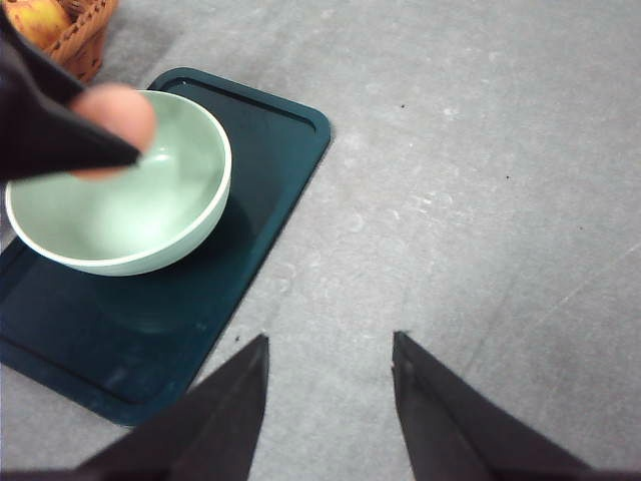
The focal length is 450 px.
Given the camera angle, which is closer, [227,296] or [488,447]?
[488,447]

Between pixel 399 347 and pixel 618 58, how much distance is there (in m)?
0.448

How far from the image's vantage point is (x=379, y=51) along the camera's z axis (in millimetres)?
428

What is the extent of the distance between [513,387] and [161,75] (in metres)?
0.369

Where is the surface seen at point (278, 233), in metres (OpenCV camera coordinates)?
(-0.037, -0.004, 0.329)

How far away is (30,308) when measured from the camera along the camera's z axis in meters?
0.298

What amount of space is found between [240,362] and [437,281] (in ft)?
0.751

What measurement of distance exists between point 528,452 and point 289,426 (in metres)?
0.219

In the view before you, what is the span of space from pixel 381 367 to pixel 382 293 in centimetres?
5.0

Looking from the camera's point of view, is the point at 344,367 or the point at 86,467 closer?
the point at 86,467

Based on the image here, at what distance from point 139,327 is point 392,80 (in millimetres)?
292

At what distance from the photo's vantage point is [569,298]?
1.013 ft

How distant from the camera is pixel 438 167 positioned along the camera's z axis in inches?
14.23

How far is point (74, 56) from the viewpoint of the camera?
353mm

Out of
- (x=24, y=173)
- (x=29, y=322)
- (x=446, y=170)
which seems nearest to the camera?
(x=24, y=173)

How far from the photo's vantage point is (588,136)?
1.243ft

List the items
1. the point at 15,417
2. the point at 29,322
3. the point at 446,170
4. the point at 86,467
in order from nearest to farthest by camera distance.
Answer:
1. the point at 86,467
2. the point at 15,417
3. the point at 29,322
4. the point at 446,170

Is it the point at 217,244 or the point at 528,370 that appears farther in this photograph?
the point at 217,244

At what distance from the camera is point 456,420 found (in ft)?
0.261

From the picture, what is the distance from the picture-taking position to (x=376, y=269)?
31.8 cm

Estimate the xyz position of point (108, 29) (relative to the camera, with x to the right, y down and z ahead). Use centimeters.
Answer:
(-21.3, -20.2, 43.9)

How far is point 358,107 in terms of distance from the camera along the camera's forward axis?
1.288 ft

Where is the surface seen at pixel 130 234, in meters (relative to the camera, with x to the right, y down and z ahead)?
(-0.139, -0.003, 0.318)
